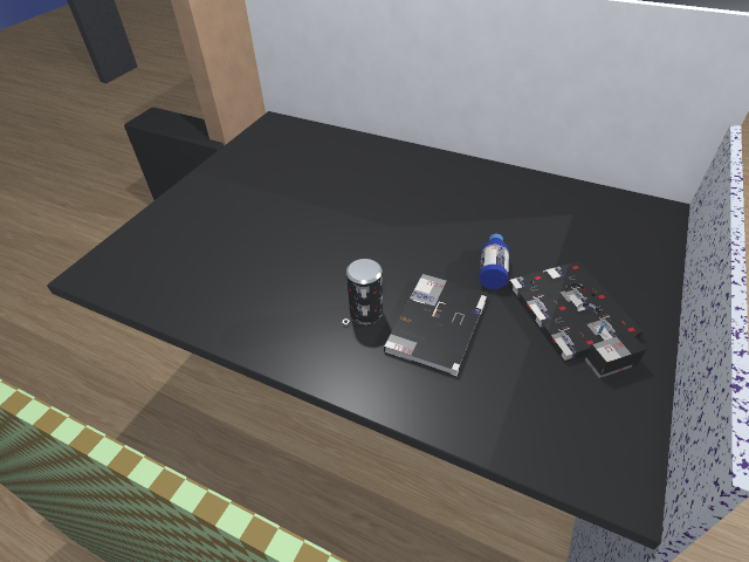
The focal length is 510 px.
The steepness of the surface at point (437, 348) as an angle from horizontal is 0°.
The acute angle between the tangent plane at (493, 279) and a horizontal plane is 90°.
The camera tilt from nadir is 45°.
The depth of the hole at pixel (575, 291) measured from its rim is 0.005 meters.
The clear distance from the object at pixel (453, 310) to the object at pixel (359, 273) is 0.037 meters.
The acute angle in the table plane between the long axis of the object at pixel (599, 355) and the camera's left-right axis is 19°.
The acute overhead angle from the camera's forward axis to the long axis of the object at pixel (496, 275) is 14°.
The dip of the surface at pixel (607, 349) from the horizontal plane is 0°.
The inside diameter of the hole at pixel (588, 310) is 0.041 meters.
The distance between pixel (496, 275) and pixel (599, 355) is 0.250 meters.
